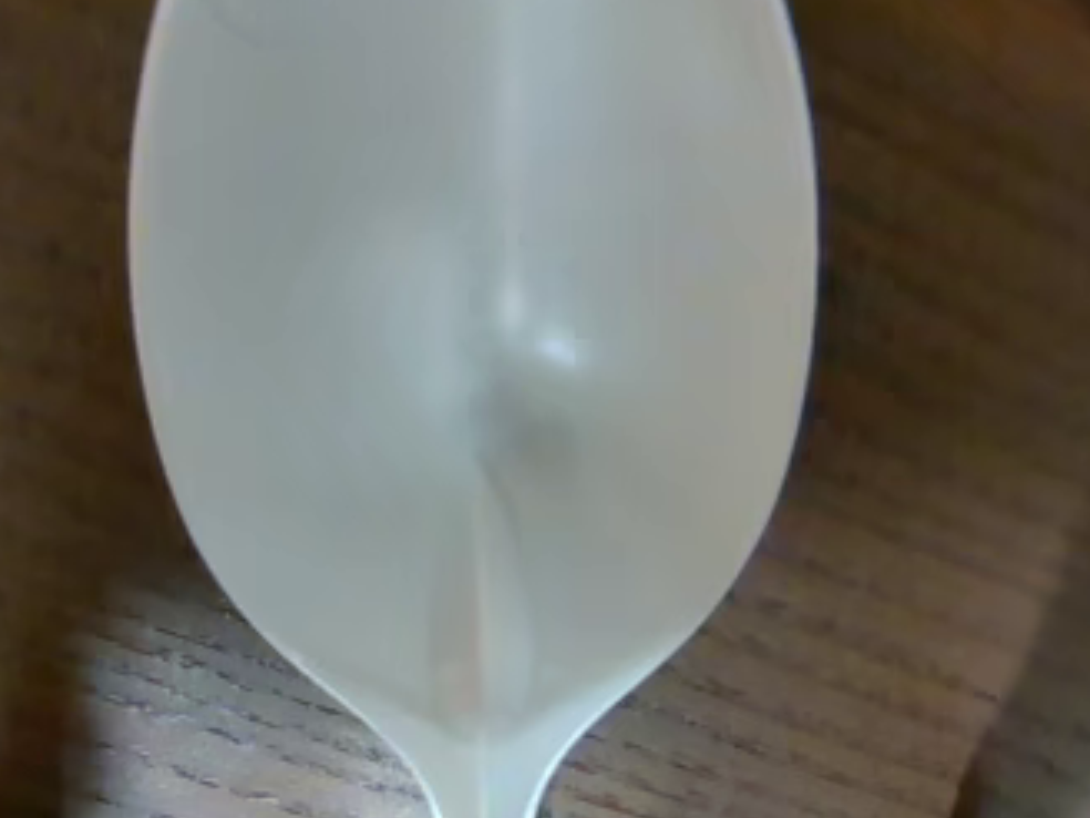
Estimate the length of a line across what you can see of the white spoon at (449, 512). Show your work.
Real size ~ 3.8 cm
Edge pixels: (184, 512), (765, 512)
Size in the image = 765 - 184 = 581 px
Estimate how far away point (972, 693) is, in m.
0.09
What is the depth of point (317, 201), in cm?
6.2
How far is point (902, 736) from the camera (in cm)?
9.0
